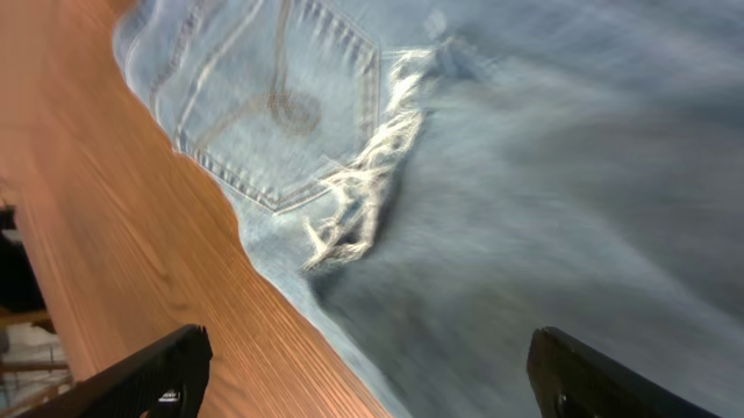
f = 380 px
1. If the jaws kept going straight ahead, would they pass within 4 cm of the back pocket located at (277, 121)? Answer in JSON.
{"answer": false}
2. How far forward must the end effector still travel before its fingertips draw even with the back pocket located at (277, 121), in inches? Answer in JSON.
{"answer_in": 6.2}
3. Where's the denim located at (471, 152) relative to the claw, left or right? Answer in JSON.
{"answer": "right"}
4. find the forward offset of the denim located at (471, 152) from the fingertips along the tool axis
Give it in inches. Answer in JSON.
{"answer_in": 3.5}
